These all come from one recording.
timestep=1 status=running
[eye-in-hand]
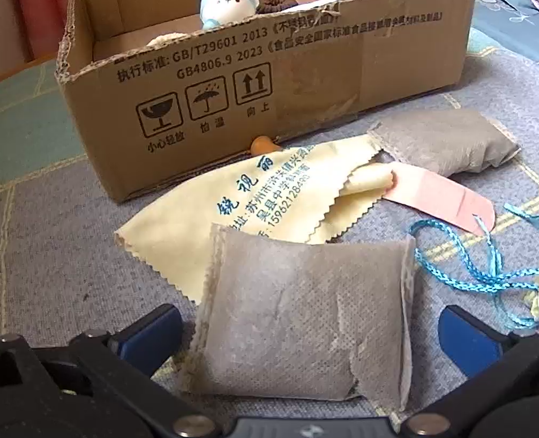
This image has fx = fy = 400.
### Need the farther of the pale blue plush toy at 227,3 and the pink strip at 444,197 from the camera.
The pale blue plush toy.

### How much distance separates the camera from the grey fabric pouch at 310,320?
5.0 in.

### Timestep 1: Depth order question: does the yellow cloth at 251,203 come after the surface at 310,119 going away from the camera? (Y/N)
N.

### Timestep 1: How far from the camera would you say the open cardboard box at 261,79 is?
7.4 in.

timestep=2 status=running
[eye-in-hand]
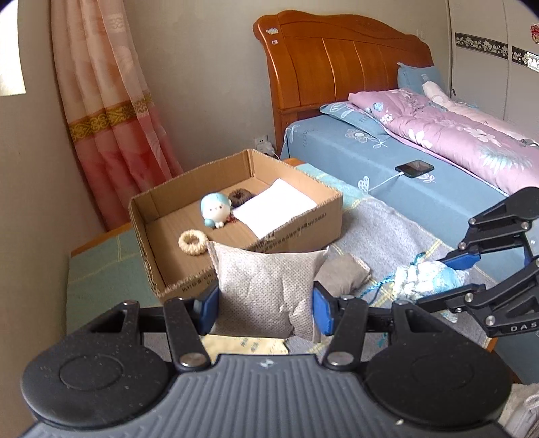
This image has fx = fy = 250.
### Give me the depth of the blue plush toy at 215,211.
14.3 in.

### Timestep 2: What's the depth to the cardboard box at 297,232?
11.2 in.

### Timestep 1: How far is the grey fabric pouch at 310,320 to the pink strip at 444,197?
3.8 in.

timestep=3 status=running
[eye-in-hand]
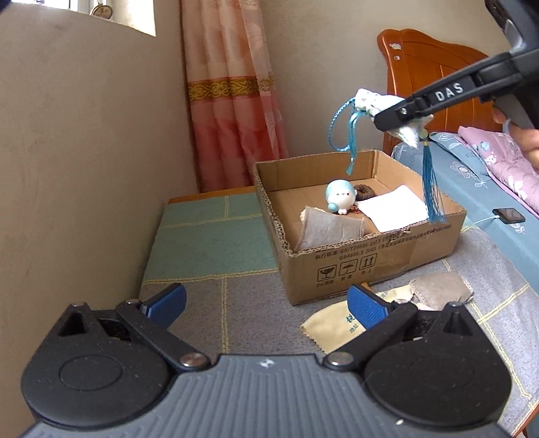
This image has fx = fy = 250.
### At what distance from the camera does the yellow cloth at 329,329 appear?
8.7 in.

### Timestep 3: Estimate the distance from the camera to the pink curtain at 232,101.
28.7 in.

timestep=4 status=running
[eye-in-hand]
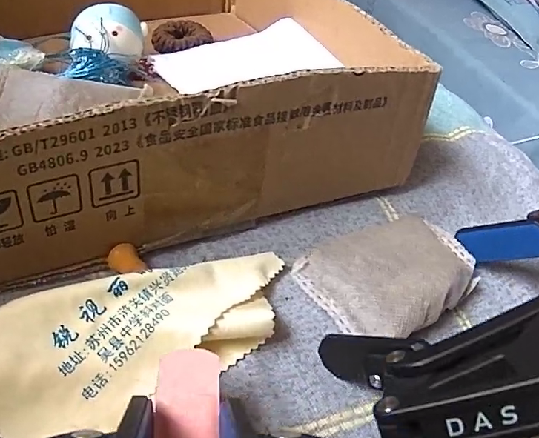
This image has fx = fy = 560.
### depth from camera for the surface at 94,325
7.6 in.

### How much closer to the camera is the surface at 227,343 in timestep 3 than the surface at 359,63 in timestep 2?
38.8 in.

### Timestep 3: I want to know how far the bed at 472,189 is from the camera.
26.6 in.

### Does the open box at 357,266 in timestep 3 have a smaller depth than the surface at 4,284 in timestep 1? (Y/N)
N.

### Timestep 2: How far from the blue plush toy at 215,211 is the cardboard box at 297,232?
5.4 in.

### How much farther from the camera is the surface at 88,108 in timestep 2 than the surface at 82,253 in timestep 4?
13.3 in.

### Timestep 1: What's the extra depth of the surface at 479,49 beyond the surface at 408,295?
6.6 in.

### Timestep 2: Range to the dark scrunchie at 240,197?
17.1 in.

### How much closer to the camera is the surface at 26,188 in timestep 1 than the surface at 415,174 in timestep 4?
4.0 in.

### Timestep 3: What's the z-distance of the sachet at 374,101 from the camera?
7.6 in.

